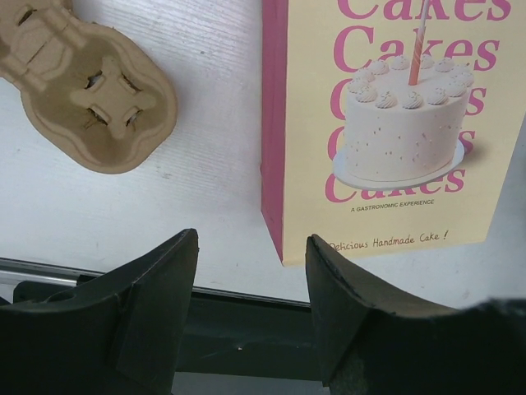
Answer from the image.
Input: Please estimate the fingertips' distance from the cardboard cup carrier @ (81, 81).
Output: 228mm
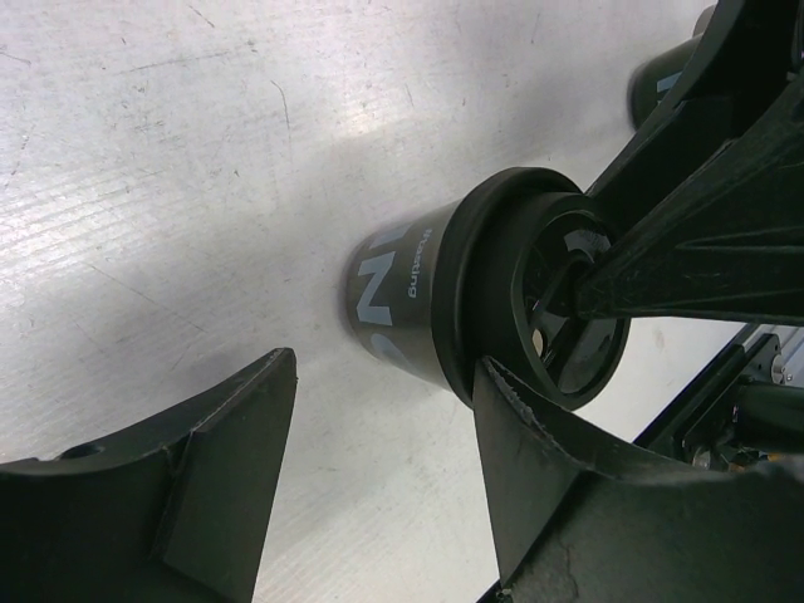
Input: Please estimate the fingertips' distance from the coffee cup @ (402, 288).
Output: 33mm
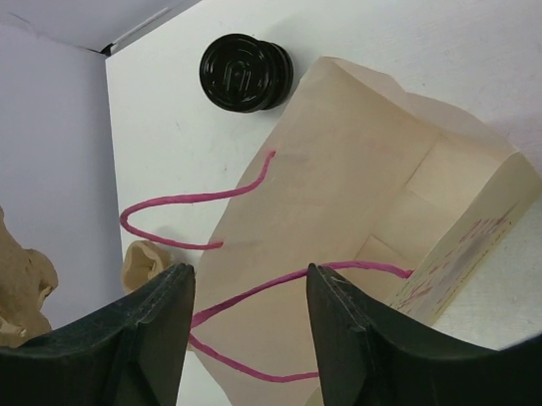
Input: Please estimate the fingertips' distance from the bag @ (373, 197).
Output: 290mm
